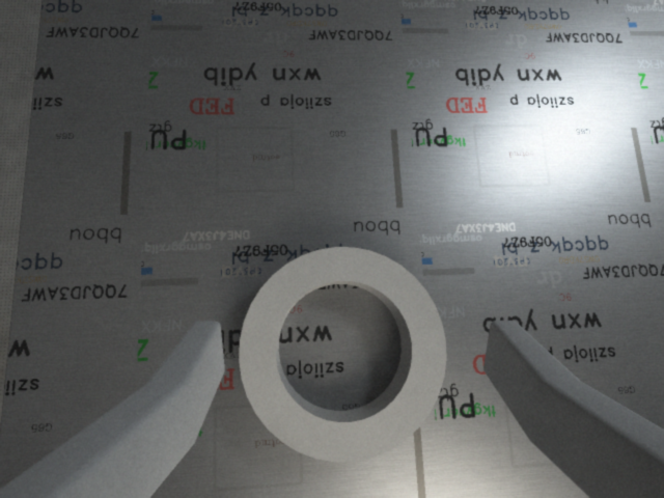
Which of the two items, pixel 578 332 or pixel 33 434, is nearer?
pixel 33 434

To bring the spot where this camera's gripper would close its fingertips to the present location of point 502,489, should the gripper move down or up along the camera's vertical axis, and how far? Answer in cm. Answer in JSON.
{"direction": "down", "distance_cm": 11.1}

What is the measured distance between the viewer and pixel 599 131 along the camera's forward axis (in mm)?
267

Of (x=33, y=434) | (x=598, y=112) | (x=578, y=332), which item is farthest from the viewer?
(x=598, y=112)

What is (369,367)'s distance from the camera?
22.8 centimetres

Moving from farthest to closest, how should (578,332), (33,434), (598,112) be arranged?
(598,112) → (578,332) → (33,434)

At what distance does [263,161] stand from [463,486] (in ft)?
0.77

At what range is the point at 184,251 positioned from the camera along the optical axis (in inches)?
9.15

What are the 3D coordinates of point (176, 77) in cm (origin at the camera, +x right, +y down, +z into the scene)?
(-10.5, -11.6, 25.2)

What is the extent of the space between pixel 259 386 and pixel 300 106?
0.18 m

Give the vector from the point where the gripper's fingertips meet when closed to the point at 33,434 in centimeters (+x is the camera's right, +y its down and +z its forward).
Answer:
(-17.6, 7.2, 8.8)

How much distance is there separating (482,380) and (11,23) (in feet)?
5.42

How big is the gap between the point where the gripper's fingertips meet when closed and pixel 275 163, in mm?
160

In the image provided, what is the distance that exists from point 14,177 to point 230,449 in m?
1.28

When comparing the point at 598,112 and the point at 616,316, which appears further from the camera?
the point at 598,112

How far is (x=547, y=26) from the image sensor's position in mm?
279

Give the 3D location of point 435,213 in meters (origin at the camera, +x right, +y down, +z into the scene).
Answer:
(0.069, -0.024, 0.248)

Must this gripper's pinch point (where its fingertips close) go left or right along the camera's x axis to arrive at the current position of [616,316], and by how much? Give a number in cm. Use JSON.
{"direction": "right", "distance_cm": 18.0}

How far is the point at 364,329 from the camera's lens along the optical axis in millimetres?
232

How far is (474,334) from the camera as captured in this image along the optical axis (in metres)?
0.24

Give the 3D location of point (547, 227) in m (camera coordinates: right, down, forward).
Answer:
(0.146, -0.014, 0.252)

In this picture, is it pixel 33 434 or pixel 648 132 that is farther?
pixel 648 132

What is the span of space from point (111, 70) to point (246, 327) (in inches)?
7.76

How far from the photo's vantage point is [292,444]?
0.20 m

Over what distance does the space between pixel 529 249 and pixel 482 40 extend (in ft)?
0.51

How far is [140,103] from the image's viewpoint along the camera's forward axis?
0.25 meters

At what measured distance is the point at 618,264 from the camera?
0.25 m
